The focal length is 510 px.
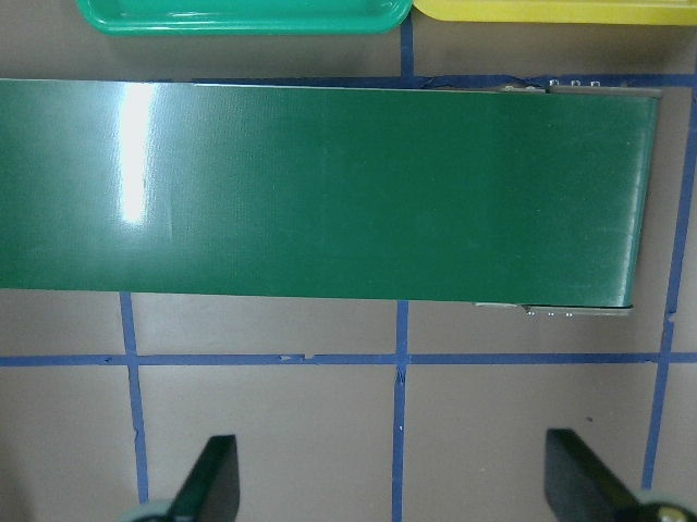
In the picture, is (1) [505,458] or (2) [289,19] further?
(1) [505,458]

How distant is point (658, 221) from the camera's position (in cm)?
43.1

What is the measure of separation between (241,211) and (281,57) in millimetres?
136

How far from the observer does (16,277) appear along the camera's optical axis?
37.0cm

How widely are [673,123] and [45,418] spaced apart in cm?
61.5

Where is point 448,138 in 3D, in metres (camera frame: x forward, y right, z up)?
(0.352, 0.068, 0.085)

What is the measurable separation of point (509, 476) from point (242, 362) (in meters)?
0.28

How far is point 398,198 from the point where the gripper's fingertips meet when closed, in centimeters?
22.7

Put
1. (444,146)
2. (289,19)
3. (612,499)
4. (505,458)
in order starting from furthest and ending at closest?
1. (505,458)
2. (289,19)
3. (444,146)
4. (612,499)

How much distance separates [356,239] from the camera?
368 millimetres

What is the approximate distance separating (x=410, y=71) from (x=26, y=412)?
1.530ft

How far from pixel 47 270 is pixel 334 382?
251 millimetres

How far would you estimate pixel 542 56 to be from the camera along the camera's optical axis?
402mm

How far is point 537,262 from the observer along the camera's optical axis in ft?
1.21

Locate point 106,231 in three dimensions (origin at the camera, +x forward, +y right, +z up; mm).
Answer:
(368, -178, 22)

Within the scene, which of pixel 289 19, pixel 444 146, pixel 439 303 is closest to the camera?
pixel 444 146

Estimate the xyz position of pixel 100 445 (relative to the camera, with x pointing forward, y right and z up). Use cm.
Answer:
(48.2, -23.9, -17.6)

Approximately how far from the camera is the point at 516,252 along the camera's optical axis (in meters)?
0.37

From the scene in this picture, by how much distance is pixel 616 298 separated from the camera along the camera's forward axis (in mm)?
373

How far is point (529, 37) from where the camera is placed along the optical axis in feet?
1.31

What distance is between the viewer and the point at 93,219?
1.202 feet

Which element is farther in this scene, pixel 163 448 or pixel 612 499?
pixel 163 448

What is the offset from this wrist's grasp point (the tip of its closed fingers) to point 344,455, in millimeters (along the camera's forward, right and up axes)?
(322, -18, -127)

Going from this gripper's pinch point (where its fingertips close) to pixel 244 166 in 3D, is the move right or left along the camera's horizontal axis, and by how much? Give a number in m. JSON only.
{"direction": "left", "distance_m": 0.087}

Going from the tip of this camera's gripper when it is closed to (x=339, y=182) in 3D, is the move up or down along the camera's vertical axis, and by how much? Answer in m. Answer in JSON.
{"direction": "up", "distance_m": 0.114}

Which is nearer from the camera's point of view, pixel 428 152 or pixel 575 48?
pixel 428 152

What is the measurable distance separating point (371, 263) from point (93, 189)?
0.681 feet
